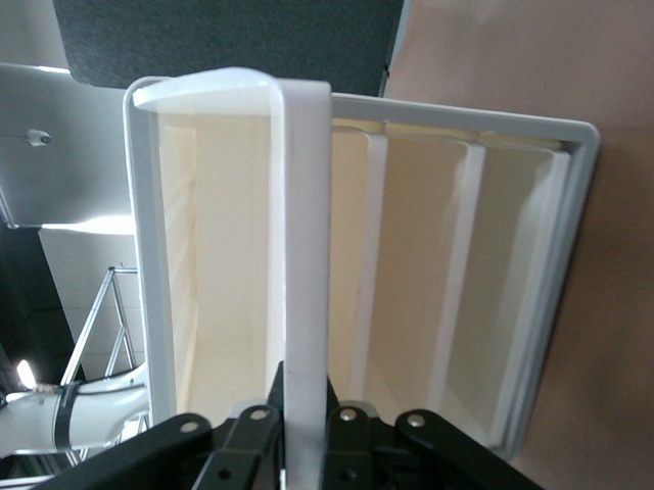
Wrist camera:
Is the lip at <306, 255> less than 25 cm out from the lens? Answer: Yes
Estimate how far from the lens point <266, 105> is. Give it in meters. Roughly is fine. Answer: 0.14 m
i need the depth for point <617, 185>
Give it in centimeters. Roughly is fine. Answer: 25 cm
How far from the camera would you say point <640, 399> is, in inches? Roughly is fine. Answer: 9 in
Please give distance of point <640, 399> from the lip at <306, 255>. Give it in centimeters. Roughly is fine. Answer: 24 cm
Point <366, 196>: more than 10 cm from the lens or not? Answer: Yes
